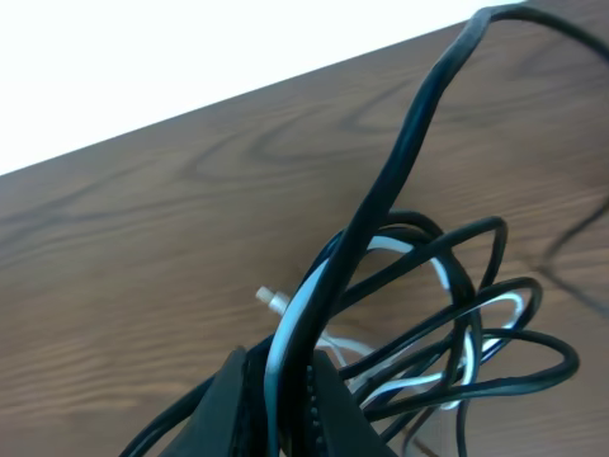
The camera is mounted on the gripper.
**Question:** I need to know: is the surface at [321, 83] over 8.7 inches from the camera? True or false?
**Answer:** True.

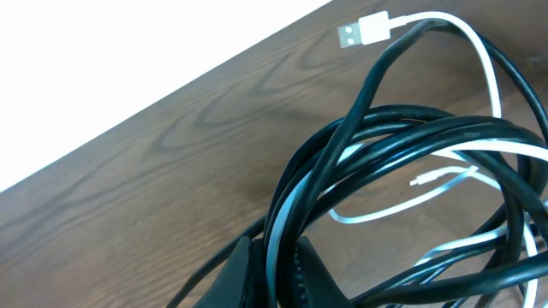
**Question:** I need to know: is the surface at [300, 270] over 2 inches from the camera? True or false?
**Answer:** True.

